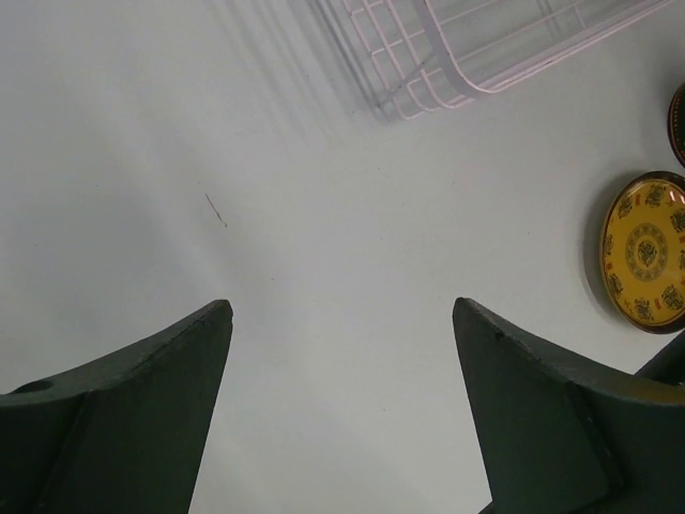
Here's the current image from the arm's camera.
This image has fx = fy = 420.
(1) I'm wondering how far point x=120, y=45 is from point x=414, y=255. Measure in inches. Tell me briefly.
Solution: The distance is about 9.4 inches.
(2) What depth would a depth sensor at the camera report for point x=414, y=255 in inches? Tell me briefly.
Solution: Maybe 12.6 inches.
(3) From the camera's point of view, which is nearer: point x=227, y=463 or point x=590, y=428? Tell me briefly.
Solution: Point x=590, y=428 is closer to the camera.
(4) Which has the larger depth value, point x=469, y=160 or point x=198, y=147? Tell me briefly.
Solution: It would be point x=469, y=160.
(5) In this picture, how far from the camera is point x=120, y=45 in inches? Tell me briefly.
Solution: Close to 10.0 inches.
